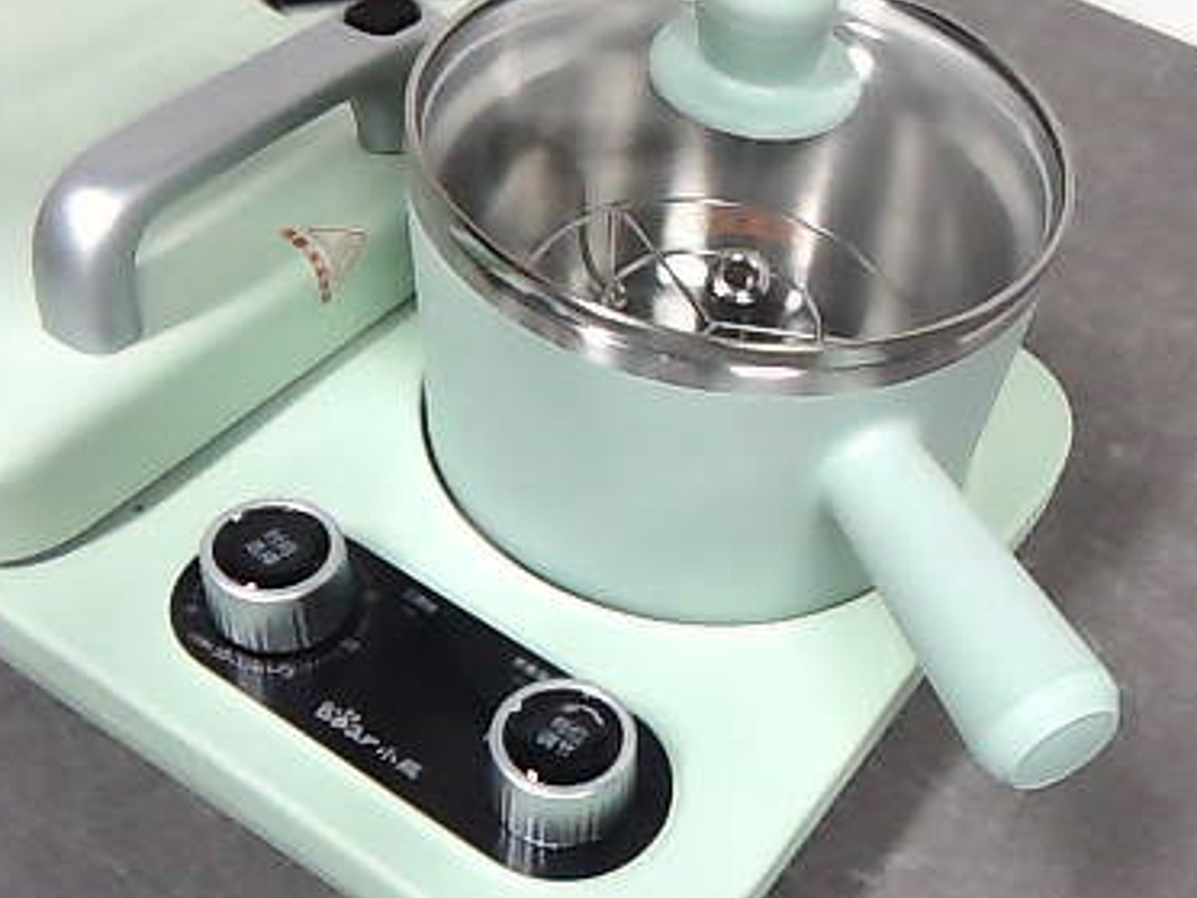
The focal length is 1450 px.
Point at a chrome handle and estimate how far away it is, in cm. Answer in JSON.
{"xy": [104, 201], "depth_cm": 34.2}
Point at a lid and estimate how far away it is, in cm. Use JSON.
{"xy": [818, 120], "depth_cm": 32.9}
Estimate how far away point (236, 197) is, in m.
0.39
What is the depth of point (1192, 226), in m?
0.60
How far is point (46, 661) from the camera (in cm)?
34.9
